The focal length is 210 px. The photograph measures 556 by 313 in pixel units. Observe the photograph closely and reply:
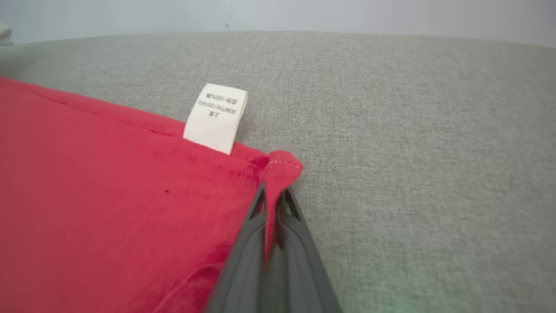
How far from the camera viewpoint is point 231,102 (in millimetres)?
105

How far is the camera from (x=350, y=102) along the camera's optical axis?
0.13m

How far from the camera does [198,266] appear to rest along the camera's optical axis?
0.249ft

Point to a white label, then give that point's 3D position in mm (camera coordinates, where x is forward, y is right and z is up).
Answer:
[216,117], at (105, -29, 19)

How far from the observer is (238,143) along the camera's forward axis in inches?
4.19

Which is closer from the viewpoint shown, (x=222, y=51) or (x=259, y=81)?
(x=259, y=81)

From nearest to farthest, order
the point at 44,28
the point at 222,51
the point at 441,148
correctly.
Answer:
the point at 441,148 < the point at 222,51 < the point at 44,28

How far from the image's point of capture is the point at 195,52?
18.6cm

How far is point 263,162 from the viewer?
0.10 meters

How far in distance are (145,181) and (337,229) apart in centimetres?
8.7

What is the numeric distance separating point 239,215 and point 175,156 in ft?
0.15

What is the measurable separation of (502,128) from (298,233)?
0.14 metres

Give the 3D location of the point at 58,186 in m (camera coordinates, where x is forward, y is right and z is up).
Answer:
(0.099, -0.103, -0.014)

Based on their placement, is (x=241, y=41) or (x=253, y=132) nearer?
(x=253, y=132)

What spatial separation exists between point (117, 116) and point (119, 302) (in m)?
0.10

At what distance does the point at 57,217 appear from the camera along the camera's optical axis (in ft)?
0.29

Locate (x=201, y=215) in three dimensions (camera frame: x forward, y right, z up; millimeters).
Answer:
(87, -30, -24)

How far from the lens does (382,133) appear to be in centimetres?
11.7
